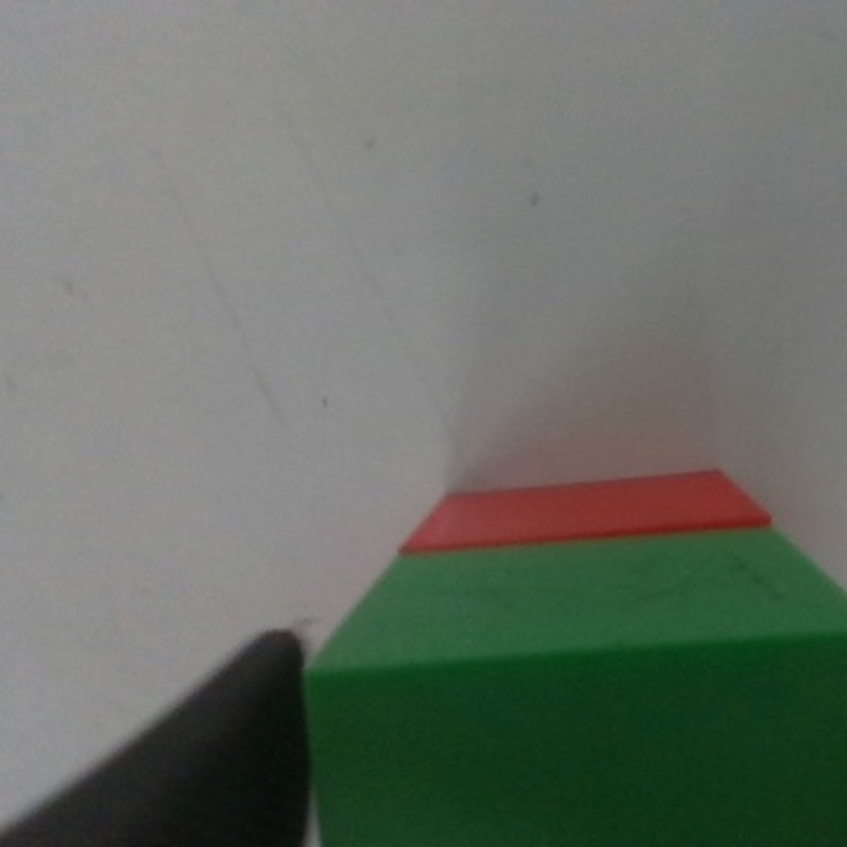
fingertips—the green cube at x=601, y=692 distance?

0.020 meters

fingertips—the red cube at x=584, y=509 distance?

0.056 meters

